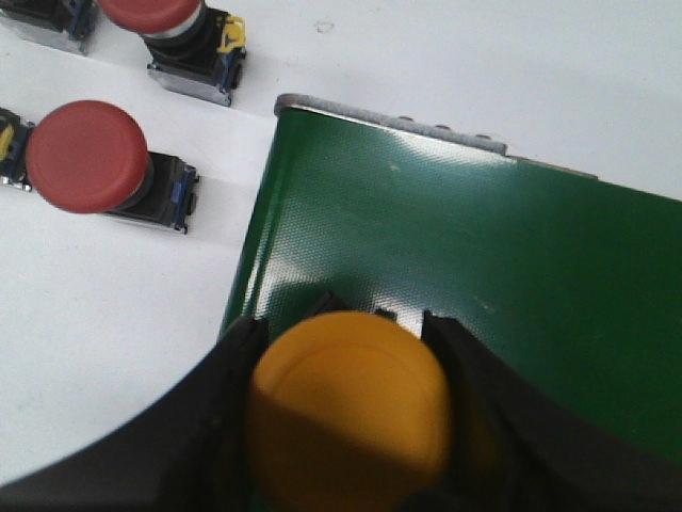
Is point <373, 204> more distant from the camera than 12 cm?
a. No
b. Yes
b
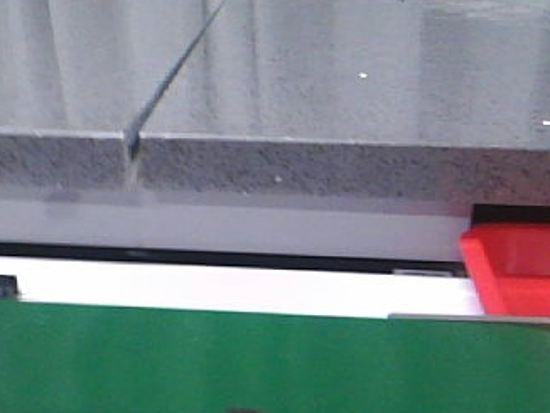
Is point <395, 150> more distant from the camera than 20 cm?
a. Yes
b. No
a
